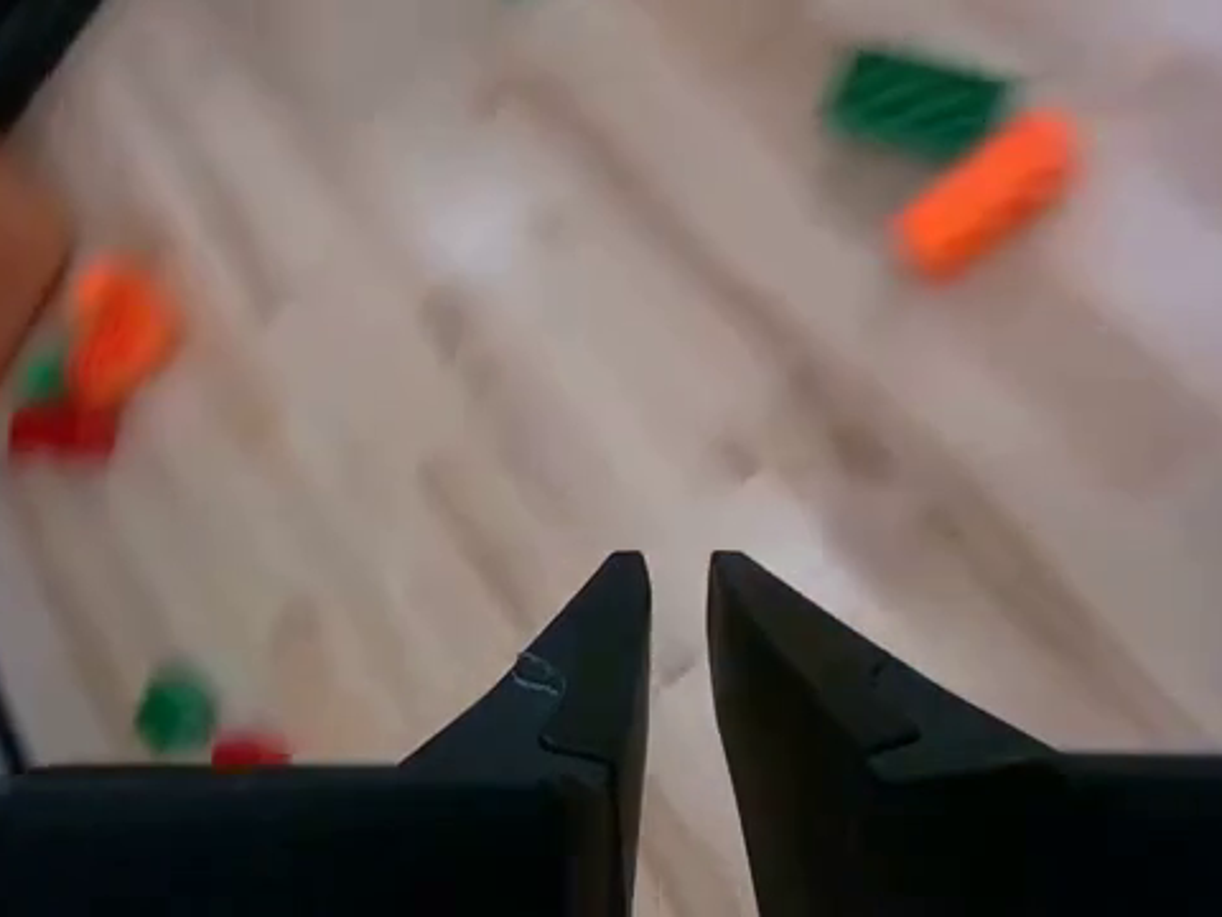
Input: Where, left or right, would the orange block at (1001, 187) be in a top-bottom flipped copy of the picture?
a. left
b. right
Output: b
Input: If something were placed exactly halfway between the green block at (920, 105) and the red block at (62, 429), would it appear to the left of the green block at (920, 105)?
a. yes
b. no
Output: a
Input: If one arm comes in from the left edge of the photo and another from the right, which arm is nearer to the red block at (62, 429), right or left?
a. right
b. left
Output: b
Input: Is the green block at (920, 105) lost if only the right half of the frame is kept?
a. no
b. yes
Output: a
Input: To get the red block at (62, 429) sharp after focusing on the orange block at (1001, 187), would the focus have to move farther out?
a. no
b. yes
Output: b
